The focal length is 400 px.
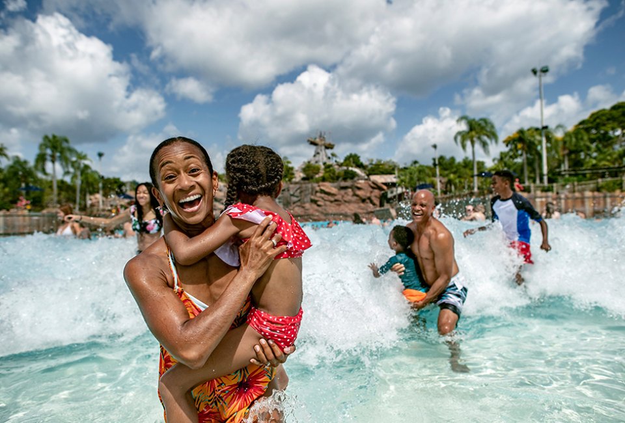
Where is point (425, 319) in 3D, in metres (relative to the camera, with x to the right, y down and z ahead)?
(1.35, 1.29, 4.78)

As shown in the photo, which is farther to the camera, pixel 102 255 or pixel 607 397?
pixel 102 255

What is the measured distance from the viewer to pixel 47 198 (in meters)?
57.4

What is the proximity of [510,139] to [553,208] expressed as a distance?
3473 centimetres

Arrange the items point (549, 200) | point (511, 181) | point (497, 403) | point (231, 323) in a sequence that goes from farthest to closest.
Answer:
point (549, 200), point (511, 181), point (497, 403), point (231, 323)

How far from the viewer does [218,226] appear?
5.41 ft

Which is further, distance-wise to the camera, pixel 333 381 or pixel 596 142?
pixel 596 142

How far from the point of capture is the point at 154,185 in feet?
5.90

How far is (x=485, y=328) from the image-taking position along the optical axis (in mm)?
5047

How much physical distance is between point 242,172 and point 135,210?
14.6 feet

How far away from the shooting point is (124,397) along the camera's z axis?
11.2 ft

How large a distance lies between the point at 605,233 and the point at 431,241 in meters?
8.83

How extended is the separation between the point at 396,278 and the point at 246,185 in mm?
3151

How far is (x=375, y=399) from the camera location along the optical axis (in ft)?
10.7

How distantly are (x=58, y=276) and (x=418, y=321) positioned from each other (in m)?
6.62

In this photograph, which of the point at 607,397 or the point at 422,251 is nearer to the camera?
the point at 607,397

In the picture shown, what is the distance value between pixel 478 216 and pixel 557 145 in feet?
135

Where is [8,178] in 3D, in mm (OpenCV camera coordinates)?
(-41788, -4524, 54969)

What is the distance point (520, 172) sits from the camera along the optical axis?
54.4 metres

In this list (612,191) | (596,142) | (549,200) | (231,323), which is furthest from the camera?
(596,142)

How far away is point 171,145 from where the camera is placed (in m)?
1.70

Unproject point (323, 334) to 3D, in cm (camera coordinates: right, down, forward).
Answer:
(12, 138, 446)

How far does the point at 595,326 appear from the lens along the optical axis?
16.3ft
